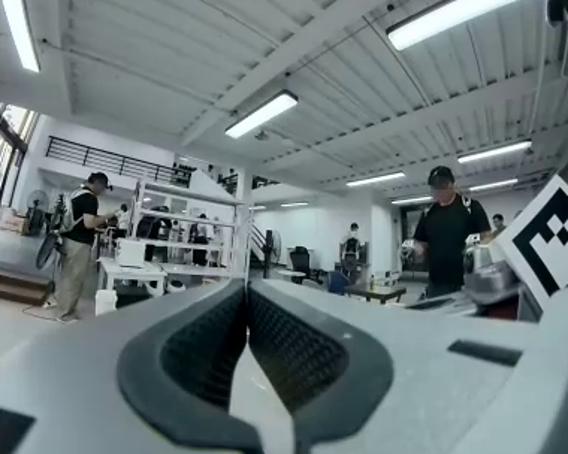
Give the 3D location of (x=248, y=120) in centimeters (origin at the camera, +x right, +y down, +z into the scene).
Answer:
(-37.7, -120.0, 231.7)

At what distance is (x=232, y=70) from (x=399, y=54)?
1.706 metres

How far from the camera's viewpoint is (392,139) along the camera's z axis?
3.501 m

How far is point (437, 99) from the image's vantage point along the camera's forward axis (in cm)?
234.5

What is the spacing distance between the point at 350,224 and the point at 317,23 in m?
4.366

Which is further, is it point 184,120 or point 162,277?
point 184,120

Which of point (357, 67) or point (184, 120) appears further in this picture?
point (184, 120)

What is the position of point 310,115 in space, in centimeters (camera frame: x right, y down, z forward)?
(39.9, -150.4, 285.1)

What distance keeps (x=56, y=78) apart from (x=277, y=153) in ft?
12.805

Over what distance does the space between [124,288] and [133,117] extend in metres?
2.574

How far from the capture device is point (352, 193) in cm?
524.7

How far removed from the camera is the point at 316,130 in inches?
130.05

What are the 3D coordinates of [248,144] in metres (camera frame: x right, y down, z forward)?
(-0.615, -1.486, 3.818)

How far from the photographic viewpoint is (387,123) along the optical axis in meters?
2.905

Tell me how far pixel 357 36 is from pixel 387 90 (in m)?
0.931

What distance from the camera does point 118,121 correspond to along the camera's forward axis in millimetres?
2760

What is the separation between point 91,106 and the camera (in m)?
2.304

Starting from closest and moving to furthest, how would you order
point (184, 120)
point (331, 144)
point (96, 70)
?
point (96, 70) → point (184, 120) → point (331, 144)

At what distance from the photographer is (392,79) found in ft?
6.764

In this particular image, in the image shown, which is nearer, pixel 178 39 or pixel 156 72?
pixel 178 39

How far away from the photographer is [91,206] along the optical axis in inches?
75.89

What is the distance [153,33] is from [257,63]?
3.489 ft

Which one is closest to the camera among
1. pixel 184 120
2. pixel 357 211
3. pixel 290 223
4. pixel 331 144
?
pixel 184 120
